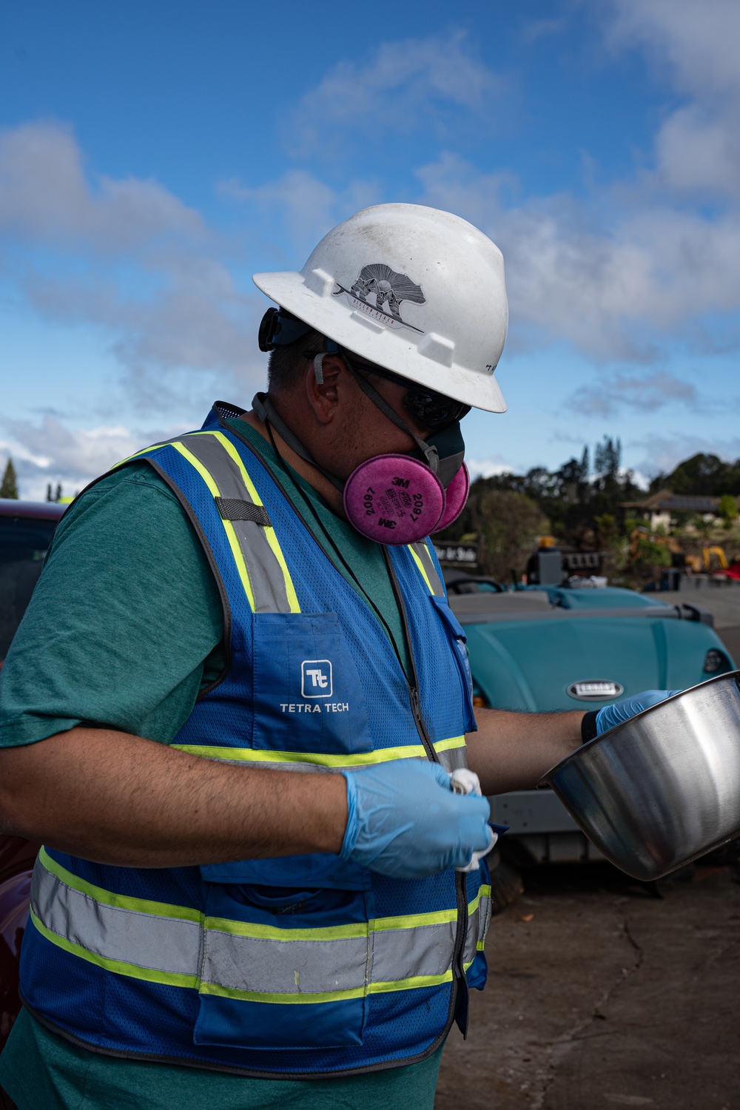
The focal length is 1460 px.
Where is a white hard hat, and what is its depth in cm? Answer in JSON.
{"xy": [406, 297], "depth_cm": 159.3}
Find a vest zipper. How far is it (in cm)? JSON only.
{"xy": [459, 877], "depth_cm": 150.6}
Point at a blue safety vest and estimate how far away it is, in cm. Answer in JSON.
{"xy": [293, 910], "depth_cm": 137.3}
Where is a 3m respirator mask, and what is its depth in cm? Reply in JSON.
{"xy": [387, 477], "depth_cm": 152.1}
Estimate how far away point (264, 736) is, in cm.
135.9
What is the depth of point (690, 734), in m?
1.523
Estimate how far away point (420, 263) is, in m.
1.592
